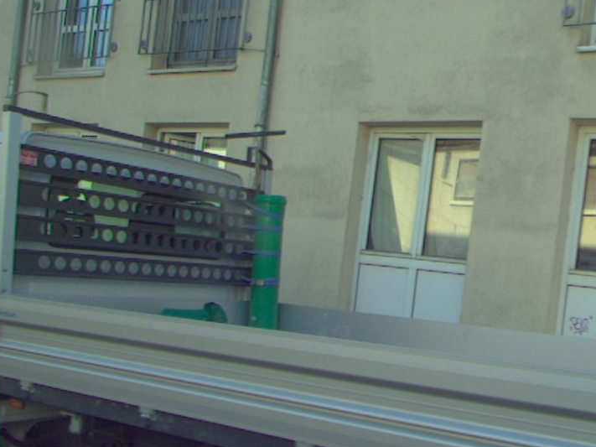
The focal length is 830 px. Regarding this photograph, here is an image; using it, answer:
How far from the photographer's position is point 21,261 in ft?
15.2

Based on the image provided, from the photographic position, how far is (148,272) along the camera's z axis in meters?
5.38

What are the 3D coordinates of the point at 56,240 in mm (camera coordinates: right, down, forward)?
(-1299, 105, 4764)

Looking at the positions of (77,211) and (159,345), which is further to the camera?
(77,211)

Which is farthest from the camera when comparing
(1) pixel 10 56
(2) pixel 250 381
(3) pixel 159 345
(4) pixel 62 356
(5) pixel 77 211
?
(1) pixel 10 56

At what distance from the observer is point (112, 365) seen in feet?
12.5

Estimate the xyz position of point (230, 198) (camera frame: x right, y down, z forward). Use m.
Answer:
(-0.45, -0.16, 5.97)

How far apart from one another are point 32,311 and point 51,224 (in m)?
0.67

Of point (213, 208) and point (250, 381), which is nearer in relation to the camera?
point (250, 381)

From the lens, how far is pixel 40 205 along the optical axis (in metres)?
4.73

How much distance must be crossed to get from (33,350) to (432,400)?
89.0 inches

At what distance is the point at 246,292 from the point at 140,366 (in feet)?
7.54

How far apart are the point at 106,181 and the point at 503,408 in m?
3.08

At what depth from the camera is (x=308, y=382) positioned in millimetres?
3131

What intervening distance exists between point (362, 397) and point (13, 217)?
243 centimetres

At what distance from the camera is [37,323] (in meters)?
4.21

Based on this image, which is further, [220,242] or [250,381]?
[220,242]

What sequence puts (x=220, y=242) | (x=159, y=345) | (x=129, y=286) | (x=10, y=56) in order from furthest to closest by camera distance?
(x=10, y=56) → (x=220, y=242) → (x=129, y=286) → (x=159, y=345)

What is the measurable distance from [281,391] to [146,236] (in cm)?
238

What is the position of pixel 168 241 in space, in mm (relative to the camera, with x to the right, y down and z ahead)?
(-803, 127, 5469)

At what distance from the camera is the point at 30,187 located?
15.3ft

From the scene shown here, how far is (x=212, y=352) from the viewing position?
3.45m

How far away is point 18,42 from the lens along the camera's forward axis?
11.4 metres
